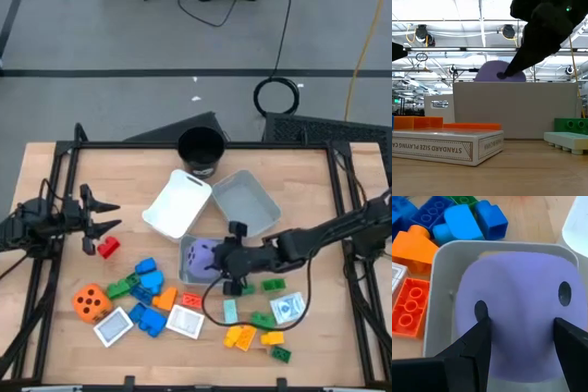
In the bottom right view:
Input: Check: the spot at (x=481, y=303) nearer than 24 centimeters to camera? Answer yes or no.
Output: Yes
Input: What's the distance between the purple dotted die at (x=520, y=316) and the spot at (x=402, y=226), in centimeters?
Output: 20.7 centimeters
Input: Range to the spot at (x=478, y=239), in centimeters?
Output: 21.8 centimeters
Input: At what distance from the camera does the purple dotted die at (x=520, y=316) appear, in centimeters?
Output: 9.3 centimeters
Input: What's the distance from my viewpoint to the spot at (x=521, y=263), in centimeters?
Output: 9.7 centimeters
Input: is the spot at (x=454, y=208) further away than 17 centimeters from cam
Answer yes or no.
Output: Yes
